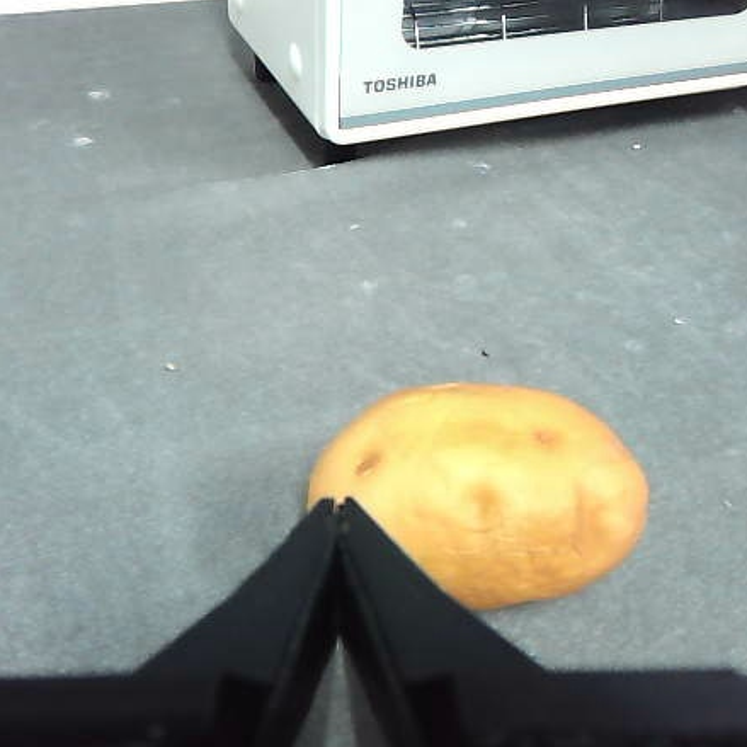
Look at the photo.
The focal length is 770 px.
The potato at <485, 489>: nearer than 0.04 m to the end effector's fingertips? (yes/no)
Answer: no
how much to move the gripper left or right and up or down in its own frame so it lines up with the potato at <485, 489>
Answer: 0.036 m to the right, then 0.025 m down
